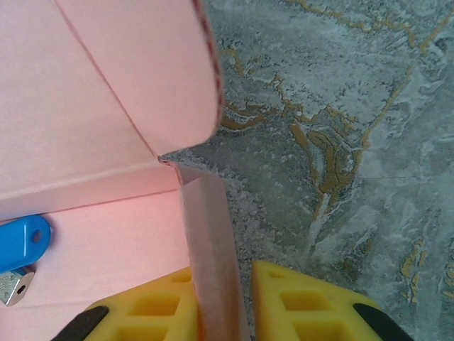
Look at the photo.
A hand reaching in from which edge of the photo is more likely to knock the small blue tag located at 25,236, right or left?
A) left
B) right
A
Turn this photo upside down. Is the small blue tag located at 25,236 then to the left or right of the gripper?
A) right
B) left
A
